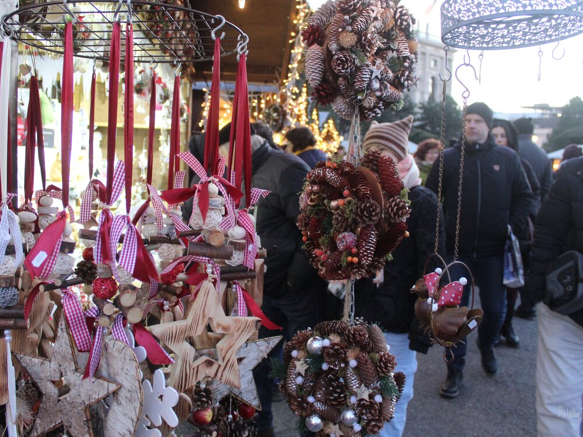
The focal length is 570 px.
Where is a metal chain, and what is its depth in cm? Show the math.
Pixel: (460, 172)
Edge pixels: (455, 260), (465, 95)
Size in pixels = √((465 - 455)² + (260 - 95)²) = 165 px
Real size ≈ 28.3 cm
Distance = focal length · real size / size in pixels = 570 · 28.3 / 165 = 97.8 cm
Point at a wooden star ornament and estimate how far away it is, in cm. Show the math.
Pixel: (196, 327)
Edge pixels: (182, 391), (219, 300)
Size in pixels = √((219 - 182)² + (391 - 300)²) = 98 px
Real size ≈ 14.6 cm
Distance = focal length · real size / size in pixels = 570 · 14.6 / 98 = 84.9 cm
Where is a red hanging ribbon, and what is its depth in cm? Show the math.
Pixel: (130, 113)
Edge pixels: (127, 213), (130, 22)
Size in pixels = √((130 - 127)² + (213 - 22)²) = 191 px
Real size ≈ 25.1 cm
Distance = focal length · real size / size in pixels = 570 · 25.1 / 191 = 74.9 cm
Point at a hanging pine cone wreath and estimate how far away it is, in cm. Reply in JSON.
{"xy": [362, 52], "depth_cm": 92.4}
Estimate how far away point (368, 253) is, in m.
0.903
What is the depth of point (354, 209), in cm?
90.7
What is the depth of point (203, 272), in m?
0.859
